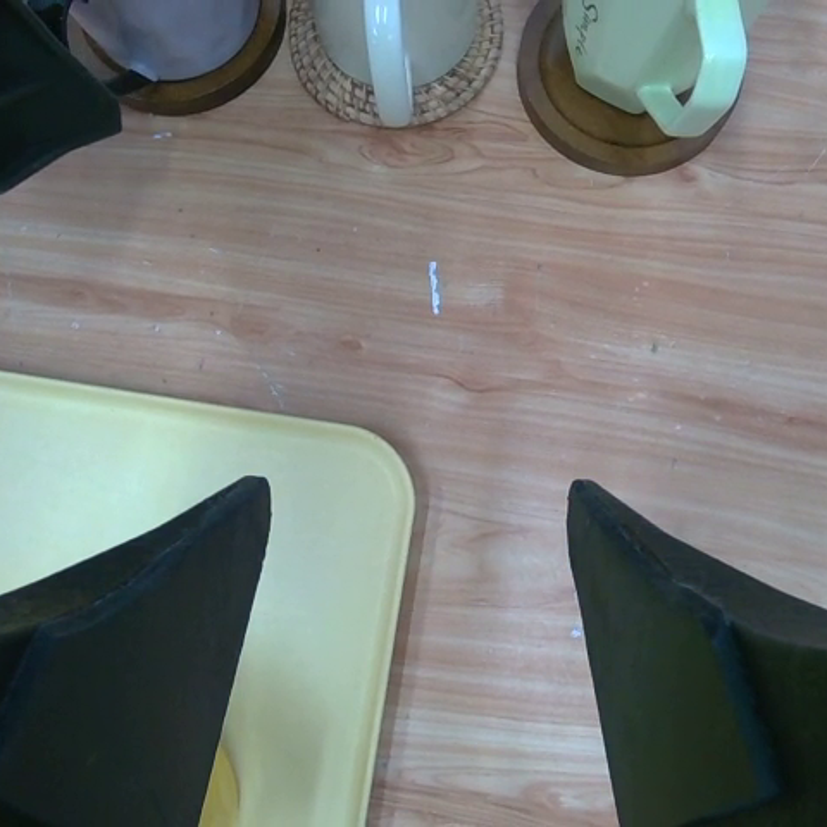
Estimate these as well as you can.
1. To push the cup at (640, 52) away from the gripper, which side of it should your hand go on, right or left, as seen from the camera?
(a) left
(b) right
a
2. Taking the cup at (640, 52) as zero, is the gripper's sideways error toward the camera's left or right?
(a) right
(b) left
b
